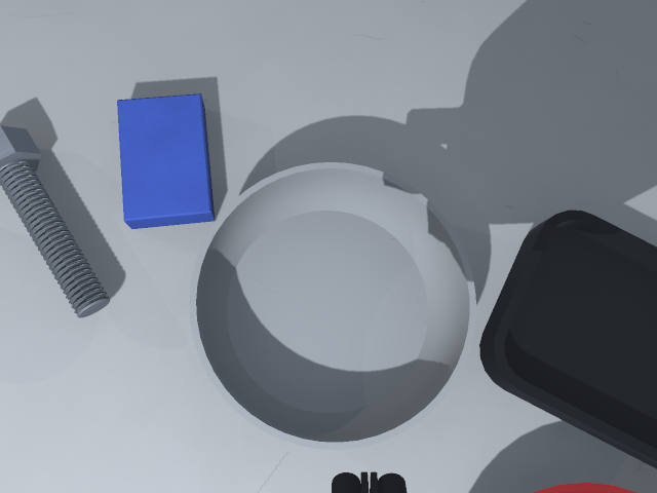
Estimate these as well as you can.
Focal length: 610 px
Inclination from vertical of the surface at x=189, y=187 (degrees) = 90
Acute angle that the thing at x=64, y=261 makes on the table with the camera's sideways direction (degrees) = 57
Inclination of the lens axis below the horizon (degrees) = 77
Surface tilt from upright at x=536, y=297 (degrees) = 90
